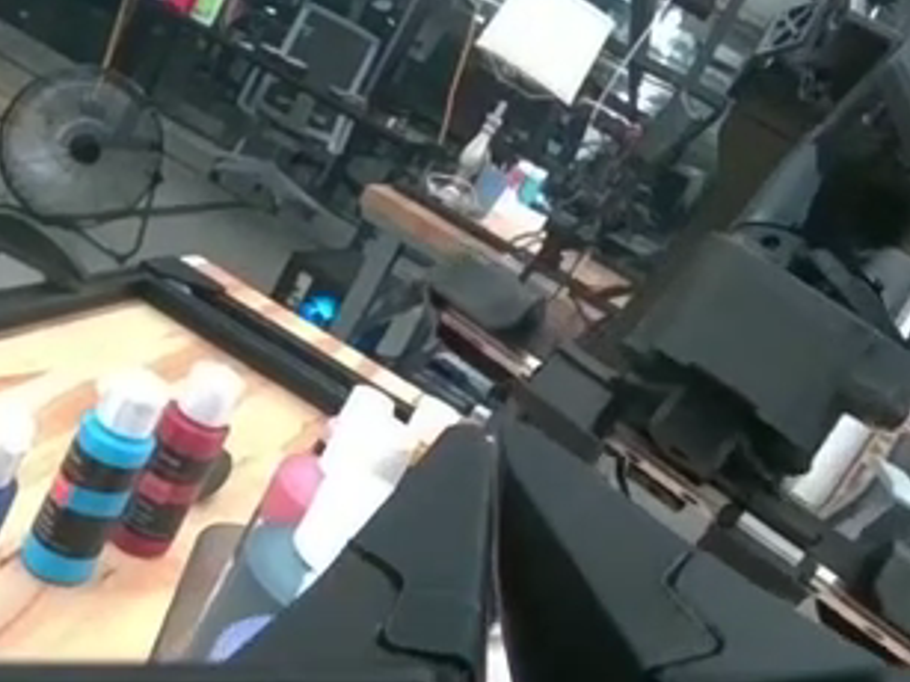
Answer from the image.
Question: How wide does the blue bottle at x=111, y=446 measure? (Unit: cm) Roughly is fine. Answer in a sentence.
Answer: The blue bottle at x=111, y=446 is roughly 3 centimeters across.

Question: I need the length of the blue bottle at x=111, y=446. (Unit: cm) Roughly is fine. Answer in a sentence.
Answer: In real life, the blue bottle at x=111, y=446 is about 10 centimeters long.

